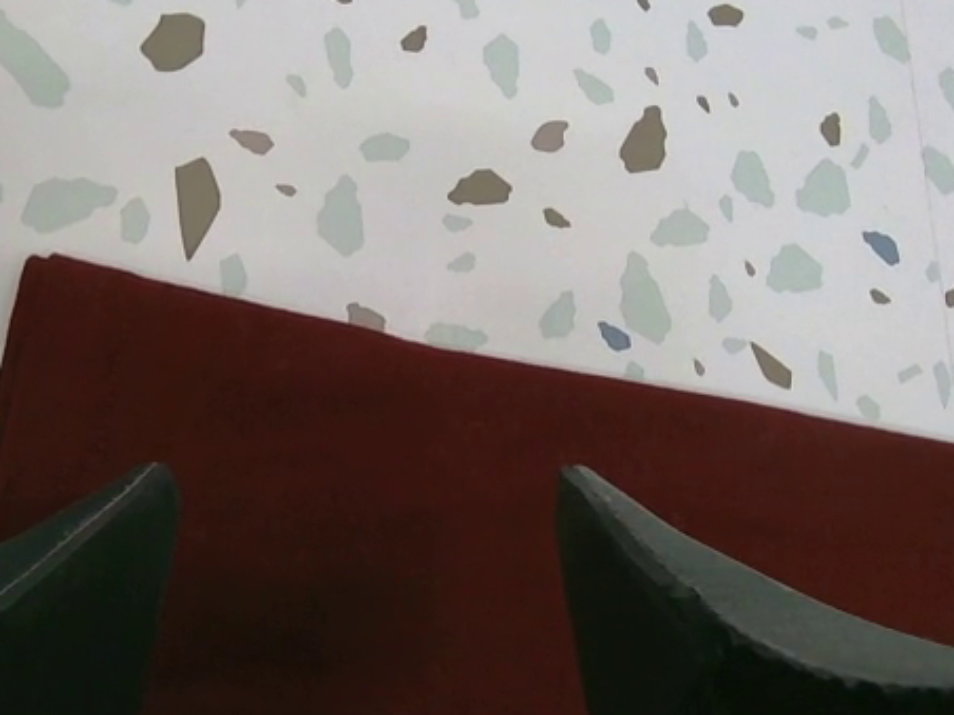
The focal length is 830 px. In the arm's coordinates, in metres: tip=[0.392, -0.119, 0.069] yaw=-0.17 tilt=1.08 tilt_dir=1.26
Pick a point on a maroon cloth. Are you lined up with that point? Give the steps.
Maroon cloth: at (364, 684)
Going straight down, the gripper lands at: (314, 497)
Error right in the image ≈ 0.013 m
Error up in the image ≈ -0.044 m
Image right, in the arm's axes = (cos(yaw), sin(yaw)) = (cos(-0.17), sin(-0.17)) = (0.986, -0.169)
Image up, in the arm's axes = (-sin(yaw), cos(yaw)) = (0.169, 0.986)
Move = error right × image right + error up × image up = 0.013 × (0.986, -0.169) + (-0.044) × (0.169, 0.986) = (0.005, -0.046) m
New position = tip + move = (0.392, -0.119) + (0.005, -0.046) = (0.397, -0.165) m
Distance to move = √(0.005² + (-0.046)²) = 0.046 m
Lined up (within 0.02 m)? 0.046 ≥ 0.02, so no
